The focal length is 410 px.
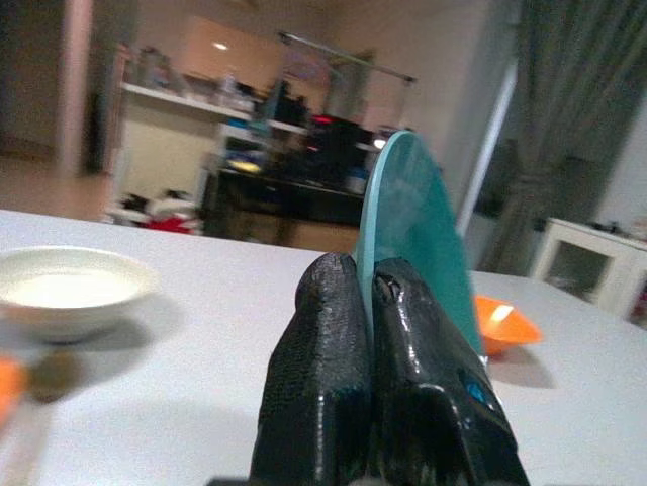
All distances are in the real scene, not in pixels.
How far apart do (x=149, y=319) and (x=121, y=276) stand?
59 mm

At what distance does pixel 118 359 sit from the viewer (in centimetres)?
39.3

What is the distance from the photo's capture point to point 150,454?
29.7cm

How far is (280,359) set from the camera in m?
0.064

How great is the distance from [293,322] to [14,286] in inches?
18.54

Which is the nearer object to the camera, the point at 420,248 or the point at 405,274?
the point at 405,274

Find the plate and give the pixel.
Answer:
(409, 243)

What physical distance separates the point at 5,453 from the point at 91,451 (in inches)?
1.95

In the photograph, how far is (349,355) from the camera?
0.205 ft

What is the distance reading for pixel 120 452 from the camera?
293 mm

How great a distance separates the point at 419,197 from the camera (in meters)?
0.196

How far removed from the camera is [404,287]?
0.071 m

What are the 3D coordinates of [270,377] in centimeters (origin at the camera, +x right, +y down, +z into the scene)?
(-0.9, 2.1, 6.5)

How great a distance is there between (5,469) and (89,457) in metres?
0.045

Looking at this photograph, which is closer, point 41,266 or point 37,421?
point 37,421

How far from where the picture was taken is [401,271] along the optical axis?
0.077 meters

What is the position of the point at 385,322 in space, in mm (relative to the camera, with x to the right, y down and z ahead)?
(10, 13, 68)
